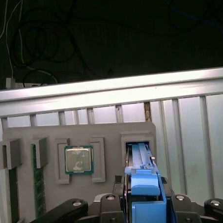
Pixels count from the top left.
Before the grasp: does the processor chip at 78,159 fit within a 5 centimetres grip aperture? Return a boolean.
True

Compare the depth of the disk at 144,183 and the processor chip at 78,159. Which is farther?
The processor chip

